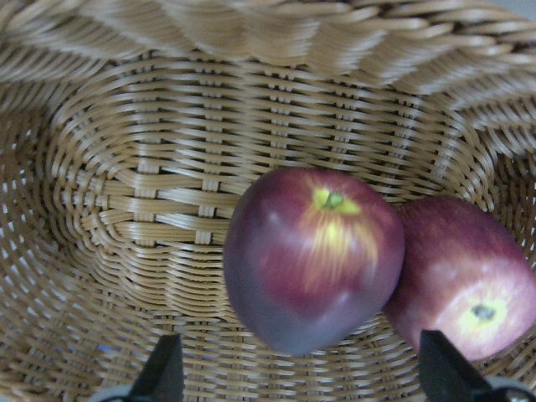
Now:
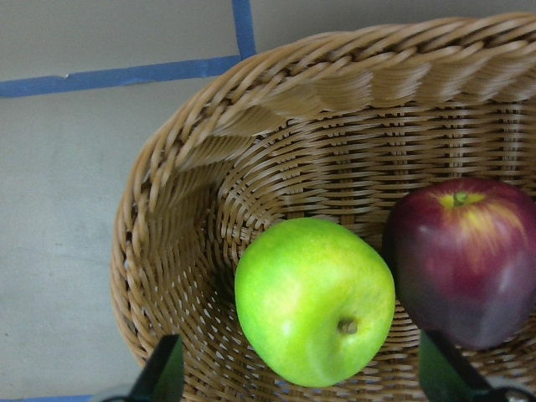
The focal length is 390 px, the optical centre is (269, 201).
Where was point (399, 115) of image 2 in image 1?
[287, 77]
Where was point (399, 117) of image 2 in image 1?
[287, 81]
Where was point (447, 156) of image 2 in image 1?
[332, 138]
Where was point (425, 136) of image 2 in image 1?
[313, 110]
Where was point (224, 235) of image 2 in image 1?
[55, 174]
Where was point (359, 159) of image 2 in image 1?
[233, 119]
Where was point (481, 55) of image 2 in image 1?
[377, 26]
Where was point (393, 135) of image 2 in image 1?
[276, 100]
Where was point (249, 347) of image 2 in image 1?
[75, 305]
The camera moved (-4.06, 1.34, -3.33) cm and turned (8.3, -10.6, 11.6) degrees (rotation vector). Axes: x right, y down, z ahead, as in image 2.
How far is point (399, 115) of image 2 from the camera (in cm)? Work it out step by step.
In image 1: (287, 77)
Lens distortion: small
With the camera's turn undone = (287, 77) rotated by (-8.3, 10.6, -11.6) degrees = (339, 127)
Disparity in x = 339 − 399 = -60 px
Pixels from centre = 339 − 269 = 70 px
Depth = (focal length × move right − pixels from centre × move ahead) / disparity = (390 × (-4.06) − 70 × (-3.33)) / (-60) = (-1583.4 − (-233.1)) / (-60) = -1350.3 / (-60) = 22.5 cm
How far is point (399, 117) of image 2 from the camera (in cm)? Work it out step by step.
In image 1: (287, 81)
Lens distortion: small
With the camera's turn undone = (287, 81) rotated by (-8.3, 10.6, -11.6) degrees = (340, 130)
Disparity in x = 340 − 399 = -59 px
Pixels from centre = 340 − 269 = 71 px
Depth = (focal length × move right − pixels from centre × move ahead) / disparity = (390 × (-4.06) − 71 × (-3.33)) / (-59) = (-1583.4 − (-236.43)) / (-59) = -1346.97 / (-59) = 22.8 cm
